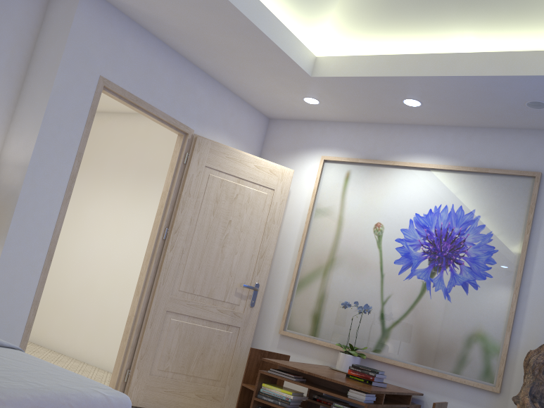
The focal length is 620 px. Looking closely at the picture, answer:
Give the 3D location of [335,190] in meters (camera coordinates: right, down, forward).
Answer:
(0.50, -0.10, 4.91)

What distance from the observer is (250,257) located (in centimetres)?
481

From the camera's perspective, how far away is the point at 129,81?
4140mm

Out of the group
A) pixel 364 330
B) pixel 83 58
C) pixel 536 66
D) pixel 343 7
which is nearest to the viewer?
pixel 536 66

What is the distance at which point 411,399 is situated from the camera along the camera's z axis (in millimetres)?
3939

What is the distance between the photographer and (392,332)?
14.3 feet

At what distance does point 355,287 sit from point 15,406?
3.18m

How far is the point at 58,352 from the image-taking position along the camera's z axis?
6.06m

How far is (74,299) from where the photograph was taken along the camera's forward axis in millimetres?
6163

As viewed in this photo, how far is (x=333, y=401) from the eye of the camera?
425cm

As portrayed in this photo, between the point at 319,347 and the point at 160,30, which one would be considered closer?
the point at 160,30

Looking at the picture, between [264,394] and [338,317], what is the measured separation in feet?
3.45

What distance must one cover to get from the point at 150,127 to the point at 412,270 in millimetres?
3119

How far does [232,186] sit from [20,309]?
179cm

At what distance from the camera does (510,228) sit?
412 centimetres

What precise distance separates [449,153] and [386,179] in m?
0.50

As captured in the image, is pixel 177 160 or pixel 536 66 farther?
pixel 177 160

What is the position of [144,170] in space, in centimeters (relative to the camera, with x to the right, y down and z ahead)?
(-125, -33, 612)

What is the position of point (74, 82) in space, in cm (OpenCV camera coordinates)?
(-119, -73, 379)

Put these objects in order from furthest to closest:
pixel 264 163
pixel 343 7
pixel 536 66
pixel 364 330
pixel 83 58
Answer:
pixel 264 163 > pixel 364 330 > pixel 343 7 > pixel 83 58 > pixel 536 66

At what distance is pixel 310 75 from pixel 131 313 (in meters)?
2.10

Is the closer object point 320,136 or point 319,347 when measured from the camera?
point 319,347

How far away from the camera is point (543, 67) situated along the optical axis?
3.46 metres
